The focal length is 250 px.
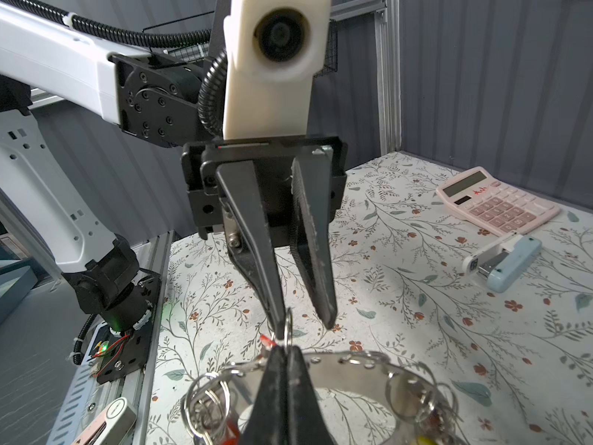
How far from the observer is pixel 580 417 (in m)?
0.234

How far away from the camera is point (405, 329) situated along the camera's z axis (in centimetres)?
32.9

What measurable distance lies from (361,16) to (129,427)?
35.96 inches

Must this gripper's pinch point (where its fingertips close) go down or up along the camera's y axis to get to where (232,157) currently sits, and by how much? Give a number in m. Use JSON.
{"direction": "up", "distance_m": 0.081}

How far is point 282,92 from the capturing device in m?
0.126

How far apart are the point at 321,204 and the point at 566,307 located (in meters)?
0.370

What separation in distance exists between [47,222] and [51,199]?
1.22 inches

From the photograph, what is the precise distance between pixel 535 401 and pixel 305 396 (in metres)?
0.306

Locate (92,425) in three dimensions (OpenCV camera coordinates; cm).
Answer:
(-24.0, 22.4, 28.9)

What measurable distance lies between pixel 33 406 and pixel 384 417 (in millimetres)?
487

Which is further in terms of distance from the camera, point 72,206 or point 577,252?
point 577,252

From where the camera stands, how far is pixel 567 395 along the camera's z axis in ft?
0.808

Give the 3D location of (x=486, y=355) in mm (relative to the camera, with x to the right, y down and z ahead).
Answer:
(209, 136, 286)

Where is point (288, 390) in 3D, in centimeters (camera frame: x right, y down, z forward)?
(-0.2, 4.4, 7.1)

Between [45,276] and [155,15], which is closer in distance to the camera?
[155,15]

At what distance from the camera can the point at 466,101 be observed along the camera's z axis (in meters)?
0.577

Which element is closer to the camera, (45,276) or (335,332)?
(335,332)

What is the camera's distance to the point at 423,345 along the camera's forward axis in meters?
0.309

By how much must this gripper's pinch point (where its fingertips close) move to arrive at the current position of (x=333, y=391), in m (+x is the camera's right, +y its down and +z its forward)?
(0.046, 0.131, 0.194)

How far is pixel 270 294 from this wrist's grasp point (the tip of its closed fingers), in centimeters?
2.3

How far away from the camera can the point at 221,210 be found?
6.11 inches

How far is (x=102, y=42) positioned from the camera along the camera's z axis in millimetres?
208

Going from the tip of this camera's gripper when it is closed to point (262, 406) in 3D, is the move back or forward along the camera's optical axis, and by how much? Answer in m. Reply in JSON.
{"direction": "back", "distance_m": 0.029}

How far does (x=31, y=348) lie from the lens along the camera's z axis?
0.449 m

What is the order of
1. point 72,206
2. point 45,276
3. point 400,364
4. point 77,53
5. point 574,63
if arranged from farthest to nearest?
point 45,276
point 574,63
point 72,206
point 400,364
point 77,53

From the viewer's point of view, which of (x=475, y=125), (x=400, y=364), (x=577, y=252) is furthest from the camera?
(x=475, y=125)

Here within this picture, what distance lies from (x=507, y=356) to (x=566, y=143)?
0.389 m
